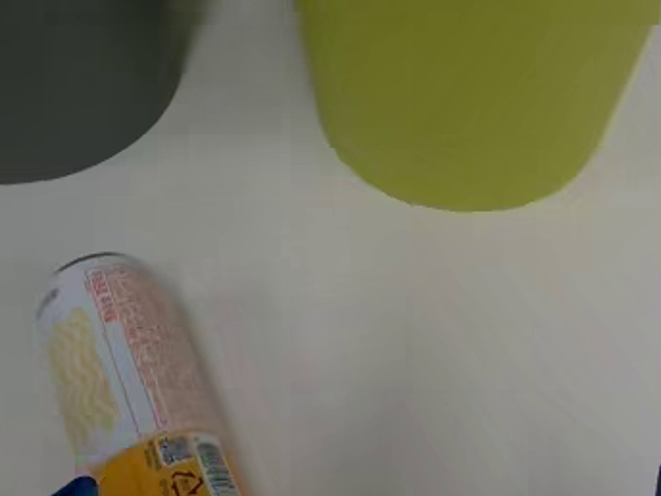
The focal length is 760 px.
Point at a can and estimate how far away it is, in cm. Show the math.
Position in the image: (131, 389)
Edge pixels: (76, 451), (215, 407)
Size in pixels = √((215 - 76)² + (451 - 407)²) = 146 px
Actual size ≈ 5.0 cm
Depth = focal length × actual size / size in pixels = 760 × 5.0 / 146 = 26.0 cm
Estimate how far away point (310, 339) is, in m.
0.336
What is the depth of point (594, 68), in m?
0.317
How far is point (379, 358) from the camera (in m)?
0.331
